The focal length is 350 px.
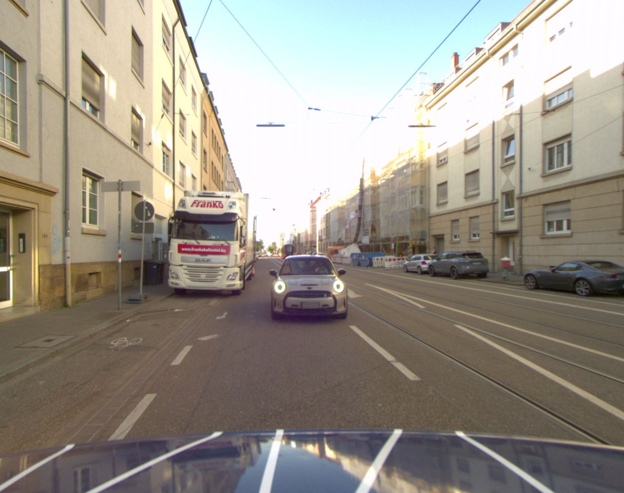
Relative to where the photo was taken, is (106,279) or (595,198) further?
(595,198)

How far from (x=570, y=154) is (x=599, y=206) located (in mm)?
3288

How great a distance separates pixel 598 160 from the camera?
16.8m

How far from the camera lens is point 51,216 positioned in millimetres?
8077

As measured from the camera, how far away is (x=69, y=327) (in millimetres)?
6785

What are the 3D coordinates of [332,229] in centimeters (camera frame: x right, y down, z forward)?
(346, -311, 6720)

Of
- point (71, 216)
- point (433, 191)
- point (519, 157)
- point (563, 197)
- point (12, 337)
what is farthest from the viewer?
point (433, 191)

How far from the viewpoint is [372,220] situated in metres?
43.2

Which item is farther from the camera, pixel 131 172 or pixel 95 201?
pixel 131 172

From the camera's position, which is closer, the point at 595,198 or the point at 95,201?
the point at 95,201

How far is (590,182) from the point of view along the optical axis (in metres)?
17.1

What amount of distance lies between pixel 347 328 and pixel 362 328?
1.04 feet

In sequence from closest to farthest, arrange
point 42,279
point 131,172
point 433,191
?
point 42,279
point 131,172
point 433,191

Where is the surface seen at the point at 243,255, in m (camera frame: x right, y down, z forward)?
(-2.57, 0.33, 12.59)

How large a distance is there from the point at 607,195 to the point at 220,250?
54.7ft

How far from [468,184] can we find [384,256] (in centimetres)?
1189

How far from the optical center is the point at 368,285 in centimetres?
1672

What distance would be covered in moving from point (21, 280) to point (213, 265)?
512 cm

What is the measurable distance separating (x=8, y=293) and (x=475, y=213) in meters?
26.2

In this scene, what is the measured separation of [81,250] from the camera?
31.0 feet

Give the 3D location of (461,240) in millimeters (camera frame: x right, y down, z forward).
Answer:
(11049, -409, 27520)

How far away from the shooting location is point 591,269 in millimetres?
13018

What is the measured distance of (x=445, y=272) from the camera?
864 inches
